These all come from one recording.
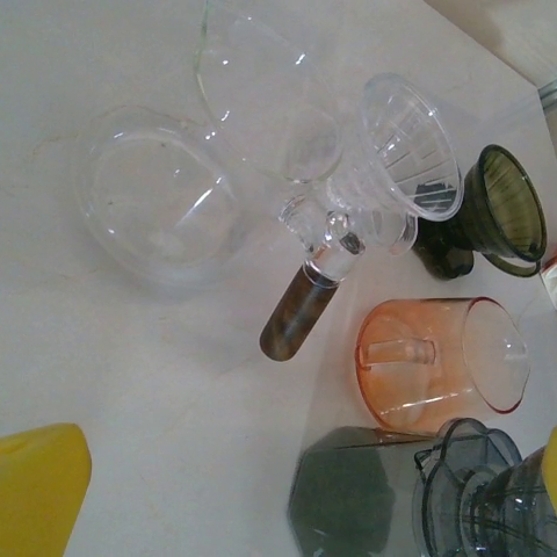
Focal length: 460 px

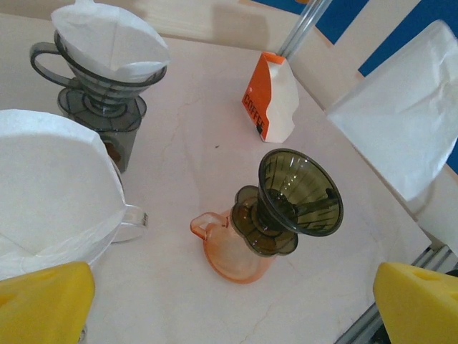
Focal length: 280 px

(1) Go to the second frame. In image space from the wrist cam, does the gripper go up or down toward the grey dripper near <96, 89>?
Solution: up
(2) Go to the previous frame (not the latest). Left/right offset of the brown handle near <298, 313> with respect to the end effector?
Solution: 0.3 inches to the left
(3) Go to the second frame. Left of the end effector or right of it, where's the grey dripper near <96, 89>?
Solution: left
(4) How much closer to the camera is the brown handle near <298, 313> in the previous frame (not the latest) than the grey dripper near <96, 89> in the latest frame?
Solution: 2.0 inches
